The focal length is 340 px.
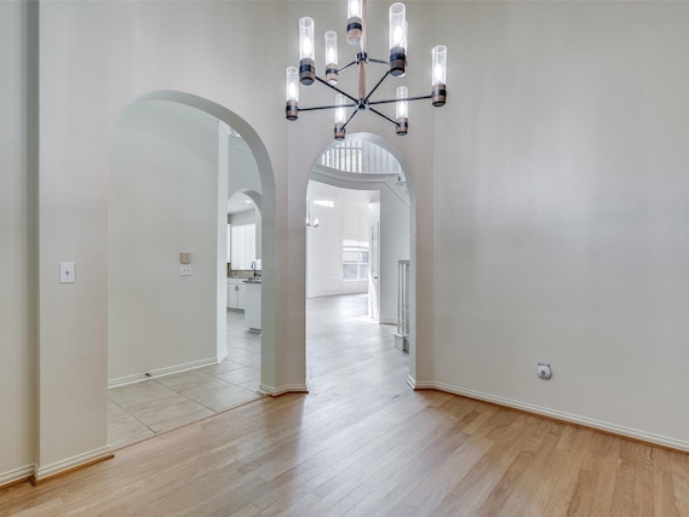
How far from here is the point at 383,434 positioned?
2399 mm

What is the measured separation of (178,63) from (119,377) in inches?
115

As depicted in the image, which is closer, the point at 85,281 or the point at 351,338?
the point at 85,281

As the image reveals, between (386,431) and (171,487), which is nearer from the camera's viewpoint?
(171,487)

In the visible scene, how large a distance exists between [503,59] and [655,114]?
3.94 feet

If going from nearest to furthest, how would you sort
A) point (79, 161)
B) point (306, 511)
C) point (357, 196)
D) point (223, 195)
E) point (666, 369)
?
point (306, 511) < point (79, 161) < point (666, 369) < point (223, 195) < point (357, 196)

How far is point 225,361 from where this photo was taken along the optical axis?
4.16 meters

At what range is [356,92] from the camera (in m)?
3.25

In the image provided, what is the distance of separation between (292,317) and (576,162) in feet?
8.58

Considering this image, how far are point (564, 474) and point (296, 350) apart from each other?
6.87 ft

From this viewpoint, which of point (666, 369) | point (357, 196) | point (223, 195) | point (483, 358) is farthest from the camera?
point (357, 196)

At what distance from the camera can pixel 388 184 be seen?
6.96 m

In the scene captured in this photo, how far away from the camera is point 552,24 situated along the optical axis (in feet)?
9.00

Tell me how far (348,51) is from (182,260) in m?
2.79

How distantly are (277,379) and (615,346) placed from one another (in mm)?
2637

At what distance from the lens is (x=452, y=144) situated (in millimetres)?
3191

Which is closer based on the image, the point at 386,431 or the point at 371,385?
the point at 386,431

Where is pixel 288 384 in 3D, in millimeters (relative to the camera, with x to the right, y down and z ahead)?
(-514, 1154, 3102)

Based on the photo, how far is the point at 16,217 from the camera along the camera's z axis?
181cm

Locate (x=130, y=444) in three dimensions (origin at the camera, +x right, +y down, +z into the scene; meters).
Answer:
(-1.42, 1.23, 2.21)

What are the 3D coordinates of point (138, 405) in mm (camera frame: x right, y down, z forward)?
(-1755, 1247, 2847)

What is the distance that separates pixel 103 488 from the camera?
177cm

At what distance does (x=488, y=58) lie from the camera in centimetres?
302
